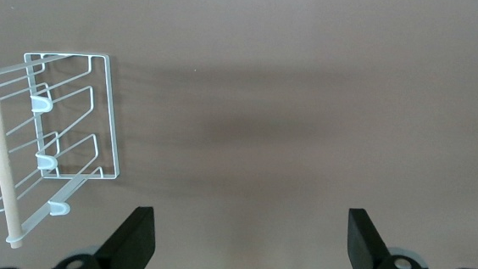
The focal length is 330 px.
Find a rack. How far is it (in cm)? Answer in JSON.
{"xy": [80, 149], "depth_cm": 59.4}
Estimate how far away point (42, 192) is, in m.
0.616
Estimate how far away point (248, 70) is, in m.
0.567
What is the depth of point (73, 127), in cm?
58.5
